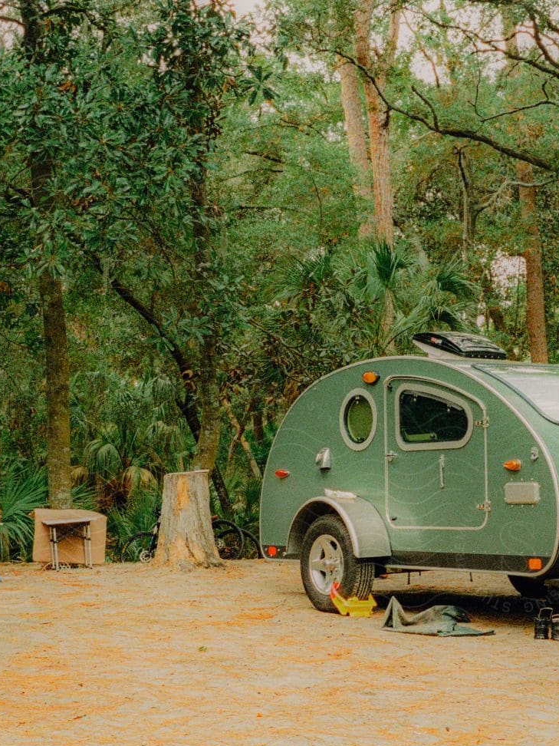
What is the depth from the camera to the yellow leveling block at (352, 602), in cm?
902.3
